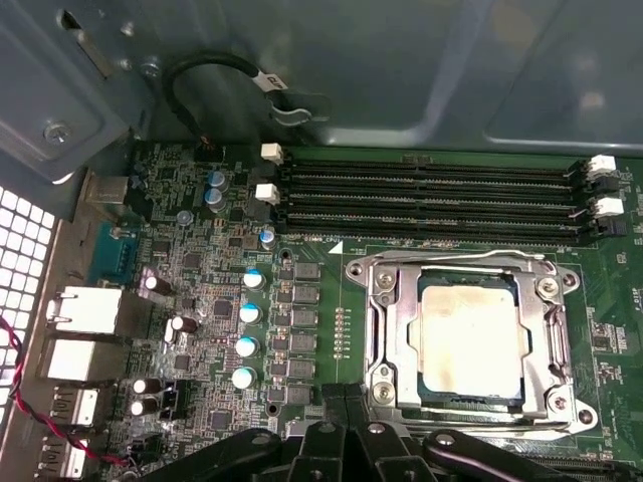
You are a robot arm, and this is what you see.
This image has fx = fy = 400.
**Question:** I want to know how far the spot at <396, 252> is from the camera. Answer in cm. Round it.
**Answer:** 18 cm

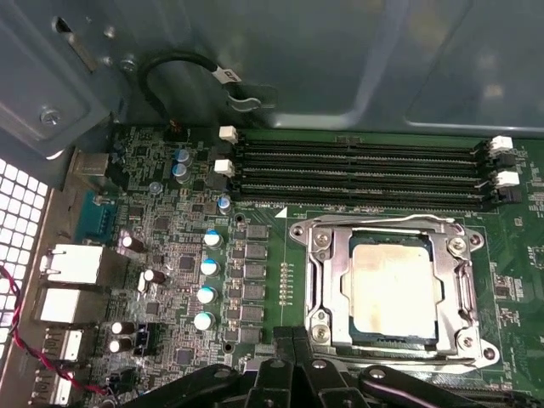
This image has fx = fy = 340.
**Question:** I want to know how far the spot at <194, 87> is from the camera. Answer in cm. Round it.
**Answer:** 17 cm

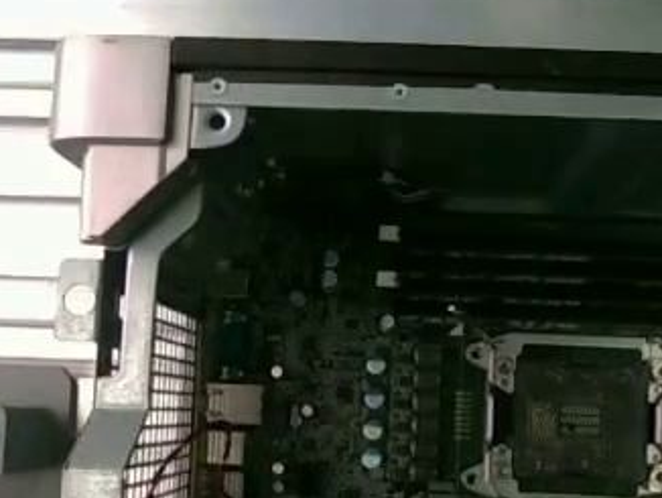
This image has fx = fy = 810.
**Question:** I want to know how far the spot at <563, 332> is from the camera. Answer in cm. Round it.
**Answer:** 35 cm

